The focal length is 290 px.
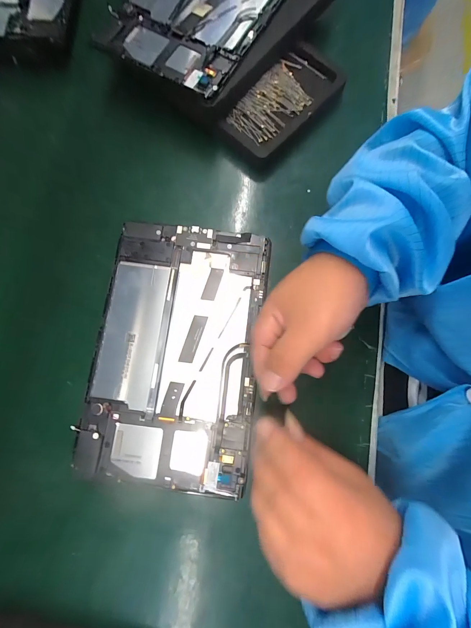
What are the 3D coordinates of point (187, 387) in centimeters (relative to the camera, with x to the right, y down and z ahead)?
(-4.4, 6.7, 26.0)

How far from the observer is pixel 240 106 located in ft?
1.050

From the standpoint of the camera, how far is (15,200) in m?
0.331

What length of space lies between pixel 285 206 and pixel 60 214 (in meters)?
0.256

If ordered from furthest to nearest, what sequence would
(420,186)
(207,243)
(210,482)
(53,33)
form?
(53,33)
(207,243)
(210,482)
(420,186)

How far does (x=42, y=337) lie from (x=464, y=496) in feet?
1.265

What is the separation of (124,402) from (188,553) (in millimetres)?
140

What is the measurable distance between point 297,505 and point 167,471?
13.2cm

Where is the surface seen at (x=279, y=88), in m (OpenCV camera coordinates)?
(0.050, -0.255, 0.323)

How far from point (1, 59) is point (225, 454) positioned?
51.8 cm

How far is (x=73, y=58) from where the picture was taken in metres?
0.329

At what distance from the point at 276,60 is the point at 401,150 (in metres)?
0.220

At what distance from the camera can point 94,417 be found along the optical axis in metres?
0.252

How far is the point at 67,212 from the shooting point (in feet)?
1.076

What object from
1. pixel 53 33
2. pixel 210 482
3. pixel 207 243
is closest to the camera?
pixel 210 482

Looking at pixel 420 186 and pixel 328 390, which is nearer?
pixel 420 186

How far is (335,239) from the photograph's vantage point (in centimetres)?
17.9

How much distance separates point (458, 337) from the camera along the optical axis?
0.197 m

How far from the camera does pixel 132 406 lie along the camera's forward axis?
0.257 m

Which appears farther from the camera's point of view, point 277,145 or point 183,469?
point 277,145

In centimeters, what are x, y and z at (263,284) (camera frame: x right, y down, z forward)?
(2.8, -2.9, 28.0)

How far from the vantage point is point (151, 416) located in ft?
0.834
